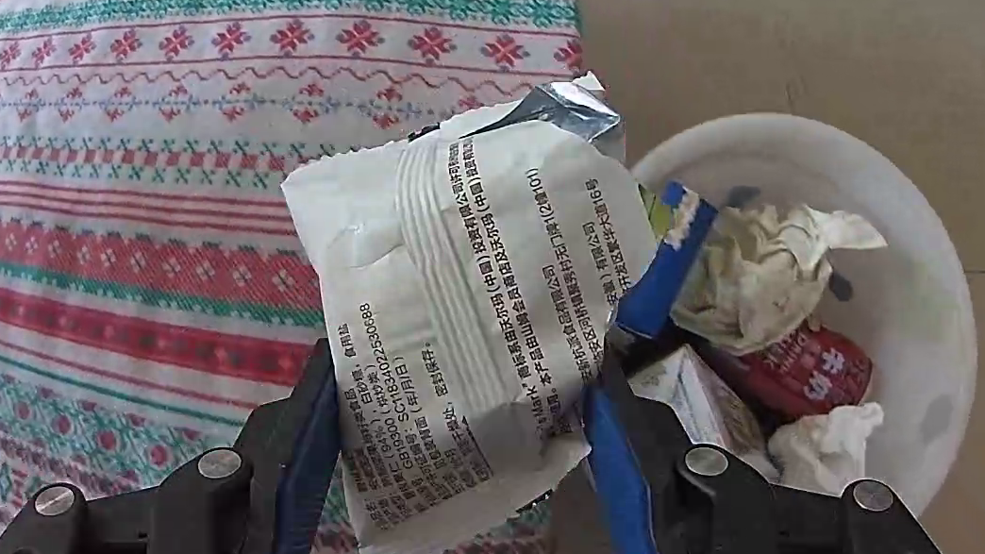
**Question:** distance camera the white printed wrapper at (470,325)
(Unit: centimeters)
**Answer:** 10.4 centimeters.

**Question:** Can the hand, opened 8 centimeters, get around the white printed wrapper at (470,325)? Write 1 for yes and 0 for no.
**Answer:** 1

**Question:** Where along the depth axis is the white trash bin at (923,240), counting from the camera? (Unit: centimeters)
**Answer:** 19.6 centimeters.

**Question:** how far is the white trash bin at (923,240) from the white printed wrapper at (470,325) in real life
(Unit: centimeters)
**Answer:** 22.0 centimeters.

